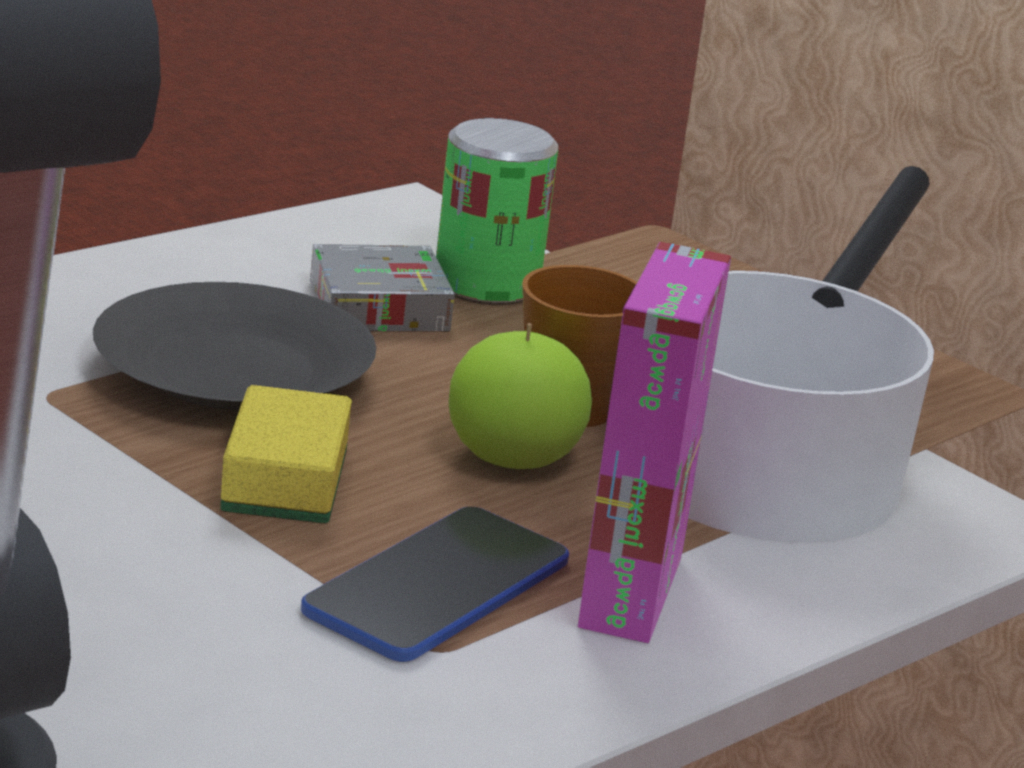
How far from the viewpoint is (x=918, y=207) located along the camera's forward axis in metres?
1.80

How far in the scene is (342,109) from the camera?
4.65 meters

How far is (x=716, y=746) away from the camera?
1.16 meters

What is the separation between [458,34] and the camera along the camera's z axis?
17.066 feet

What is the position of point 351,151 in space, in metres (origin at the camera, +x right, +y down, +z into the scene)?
(-0.307, -0.445, 4.439)

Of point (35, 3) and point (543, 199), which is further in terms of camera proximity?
point (543, 199)

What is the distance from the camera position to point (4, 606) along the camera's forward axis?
93.3 centimetres

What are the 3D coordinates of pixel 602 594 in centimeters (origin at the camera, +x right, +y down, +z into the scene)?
(4.7, 10.8, 119.2)

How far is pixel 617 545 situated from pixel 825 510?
0.18m

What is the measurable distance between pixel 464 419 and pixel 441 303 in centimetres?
19.8

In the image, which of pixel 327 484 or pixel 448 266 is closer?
pixel 327 484

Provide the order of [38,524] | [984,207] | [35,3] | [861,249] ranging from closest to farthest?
1. [35,3]
2. [38,524]
3. [861,249]
4. [984,207]

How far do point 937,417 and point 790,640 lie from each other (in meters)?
0.32

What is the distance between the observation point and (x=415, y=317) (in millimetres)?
1512

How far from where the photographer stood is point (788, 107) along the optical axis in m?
1.88

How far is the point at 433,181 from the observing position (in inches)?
170.97

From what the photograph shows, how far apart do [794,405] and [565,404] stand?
13.3 cm

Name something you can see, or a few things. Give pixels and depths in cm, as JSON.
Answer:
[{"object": "box", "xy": [384, 285], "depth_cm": 150.9}, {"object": "plate", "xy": [232, 341], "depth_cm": 146.2}]
